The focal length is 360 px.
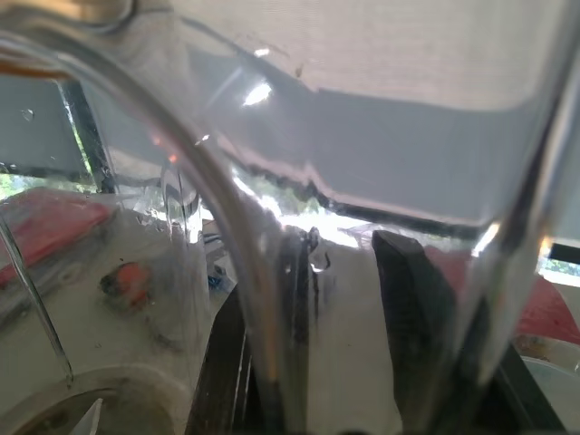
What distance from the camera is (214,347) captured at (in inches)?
2.56

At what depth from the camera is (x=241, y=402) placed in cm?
5.7

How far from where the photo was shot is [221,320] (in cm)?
7.0

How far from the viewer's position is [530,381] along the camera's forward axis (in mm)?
63

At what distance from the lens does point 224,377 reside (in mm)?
60

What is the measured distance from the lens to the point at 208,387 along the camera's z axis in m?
0.059
